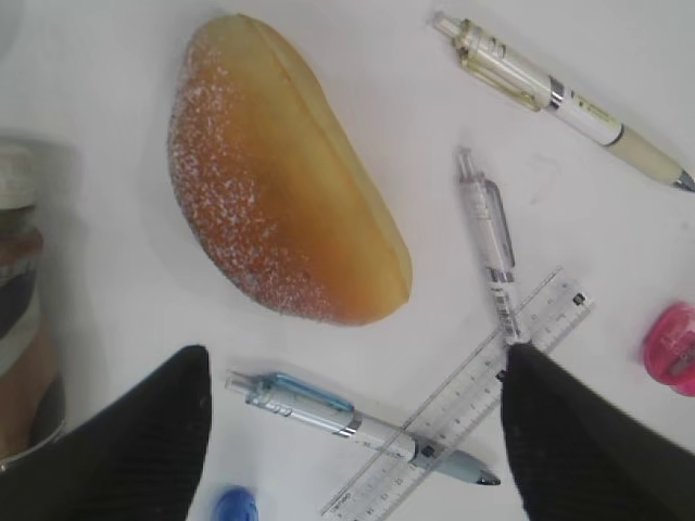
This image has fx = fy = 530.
What's the forward offset of the coffee bottle @ [21, 316] from the fingertips along the tool axis? Around 5.3 centimeters forward.
how far left-right is the coffee bottle @ [21, 316] relative to the hand Roughly 10.9 centimeters left for the coffee bottle @ [21, 316].
